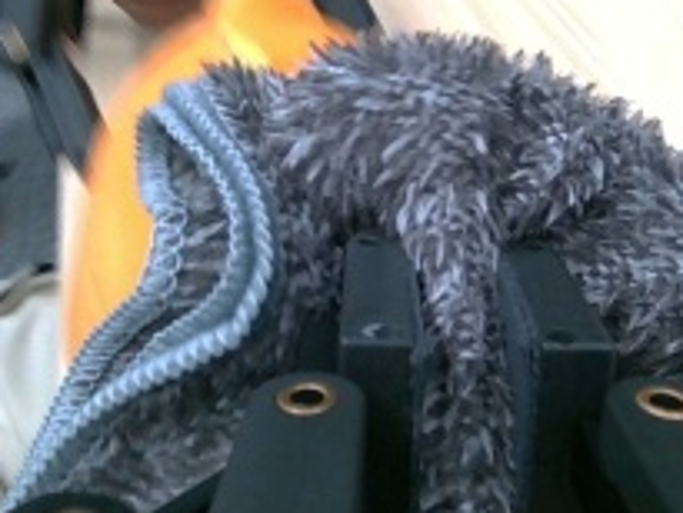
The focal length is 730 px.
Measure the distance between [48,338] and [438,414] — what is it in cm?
30.6

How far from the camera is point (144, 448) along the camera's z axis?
0.09 metres

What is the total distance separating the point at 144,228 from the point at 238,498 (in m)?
0.07

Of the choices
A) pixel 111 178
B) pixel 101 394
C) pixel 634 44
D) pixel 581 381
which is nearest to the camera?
pixel 581 381

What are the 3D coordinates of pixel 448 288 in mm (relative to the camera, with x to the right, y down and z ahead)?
(13, 4, 88)

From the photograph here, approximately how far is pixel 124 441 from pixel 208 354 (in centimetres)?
1.5

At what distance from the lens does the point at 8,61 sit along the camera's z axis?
0.18 m

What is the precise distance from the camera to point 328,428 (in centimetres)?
6.5

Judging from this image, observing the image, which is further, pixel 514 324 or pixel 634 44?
pixel 634 44

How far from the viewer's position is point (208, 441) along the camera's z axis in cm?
9.2

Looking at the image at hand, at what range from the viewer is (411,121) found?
10.6 centimetres

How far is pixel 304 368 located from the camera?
8.3cm

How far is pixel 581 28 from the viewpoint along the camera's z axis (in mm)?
296

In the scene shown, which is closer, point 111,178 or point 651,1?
point 111,178

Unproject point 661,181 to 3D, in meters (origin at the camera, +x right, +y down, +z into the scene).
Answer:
(0.045, -0.011, 0.099)

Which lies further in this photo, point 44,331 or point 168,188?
point 44,331

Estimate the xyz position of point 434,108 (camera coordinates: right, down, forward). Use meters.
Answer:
(0.014, -0.022, 0.108)

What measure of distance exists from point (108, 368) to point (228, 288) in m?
0.02

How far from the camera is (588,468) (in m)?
0.07

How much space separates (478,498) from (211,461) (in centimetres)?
3.3

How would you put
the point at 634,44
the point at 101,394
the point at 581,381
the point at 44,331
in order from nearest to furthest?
the point at 581,381 → the point at 101,394 → the point at 634,44 → the point at 44,331

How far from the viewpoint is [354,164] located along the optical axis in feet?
0.33

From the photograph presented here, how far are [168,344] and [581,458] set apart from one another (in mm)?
51
